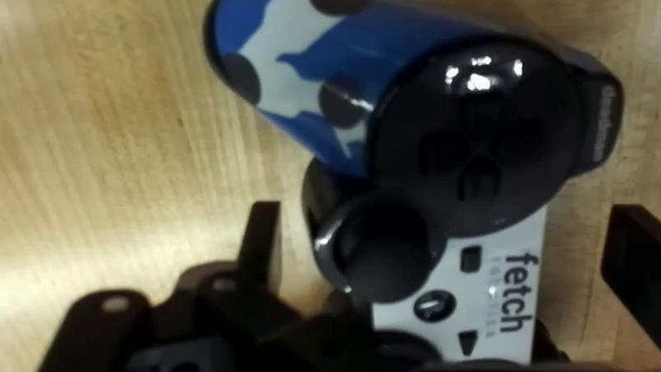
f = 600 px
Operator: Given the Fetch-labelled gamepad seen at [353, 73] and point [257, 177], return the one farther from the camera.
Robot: Point [257, 177]
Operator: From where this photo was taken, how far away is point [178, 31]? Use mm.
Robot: 165 mm
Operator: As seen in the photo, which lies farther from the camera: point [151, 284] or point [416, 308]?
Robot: Point [151, 284]
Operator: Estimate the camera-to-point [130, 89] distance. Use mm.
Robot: 174 mm
